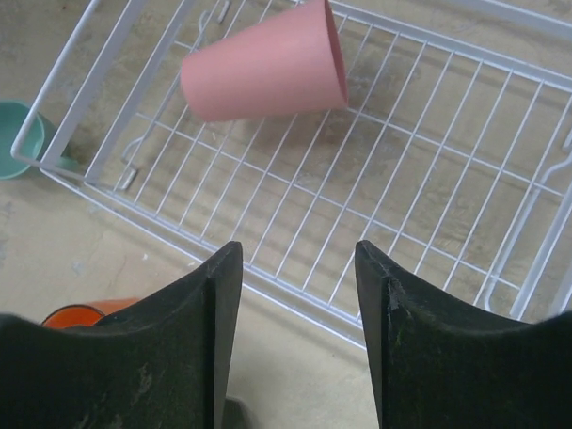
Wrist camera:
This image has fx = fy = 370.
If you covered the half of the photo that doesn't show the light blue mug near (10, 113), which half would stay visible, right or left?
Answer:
Left
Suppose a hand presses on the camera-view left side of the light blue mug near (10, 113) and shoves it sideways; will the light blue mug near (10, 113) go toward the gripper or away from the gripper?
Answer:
Toward the gripper
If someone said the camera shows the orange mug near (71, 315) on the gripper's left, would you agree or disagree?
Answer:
Agree
